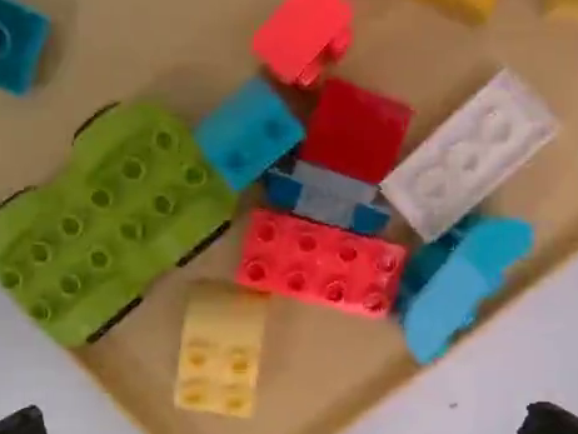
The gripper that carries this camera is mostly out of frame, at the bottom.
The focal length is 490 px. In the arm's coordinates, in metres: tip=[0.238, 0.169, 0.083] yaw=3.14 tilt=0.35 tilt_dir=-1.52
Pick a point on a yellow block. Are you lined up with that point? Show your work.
Yellow block: at (220, 357)
Spot straight below the gripper: (291, 307)
Gap right in the picture ≈ -0.029 m
Gap up in the picture ≈ -0.017 m
Picture right, in the arm's axes = (cos(yaw), sin(yaw)) = (cos(3.14), sin(3.14)) = (-1.000, 0.002)
Picture up, in the arm's axes = (-sin(yaw), cos(yaw)) = (-0.002, -1.000)
Move = gap right × picture right + gap up × picture up = -0.029 × (-1.000, 0.002) + (-0.017) × (-0.002, -1.000) = (0.029, 0.017) m
New position = tip + move = (0.238, 0.169) + (0.029, 0.017) = (0.267, 0.186) m
Length of the move = √(0.029² + 0.017²) = 0.034 m
Lined up (within 0.02 m)? 0.034 ≥ 0.02, so no
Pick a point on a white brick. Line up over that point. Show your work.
White brick: at (471, 156)
Spot straight below the gripper: (291, 307)
Gap right in the picture ≈ 0.069 m
Gap up in the picture ≈ 0.061 m
Picture right, in the arm's axes = (cos(yaw), sin(yaw)) = (cos(3.14), sin(3.14)) = (-1.000, 0.002)
Picture up, in the arm's axes = (-sin(yaw), cos(yaw)) = (-0.002, -1.000)
Move = gap right × picture right + gap up × picture up = 0.069 × (-1.000, 0.002) + 0.061 × (-0.002, -1.000) = (-0.069, -0.061) m
New position = tip + move = (0.238, 0.169) + (-0.069, -0.061) = (0.169, 0.108) m
Length of the move = √((-0.069)² + (-0.061)²) = 0.092 m
Lined up to begin with (within 0.02 m)? 0.092 ≥ 0.02, so no
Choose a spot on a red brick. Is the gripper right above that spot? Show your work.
Red brick: at (320, 265)
Spot straight below the gripper: (291, 307)
Gap right in the picture ≈ 0.011 m
Gap up in the picture ≈ 0.019 m
Picture right, in the arm's axes = (cos(yaw), sin(yaw)) = (cos(3.14), sin(3.14)) = (-1.000, 0.002)
Picture up, in the arm's axes = (-sin(yaw), cos(yaw)) = (-0.002, -1.000)
Move = gap right × picture right + gap up × picture up = 0.011 × (-1.000, 0.002) + 0.019 × (-0.002, -1.000) = (-0.011, -0.019) m
New position = tip + move = (0.238, 0.169) + (-0.011, -0.019) = (0.227, 0.150) m
Length of the move = √((-0.011)² + (-0.019)²) = 0.022 m
Lined up (within 0.02 m)? 0.022 ≥ 0.02, so no
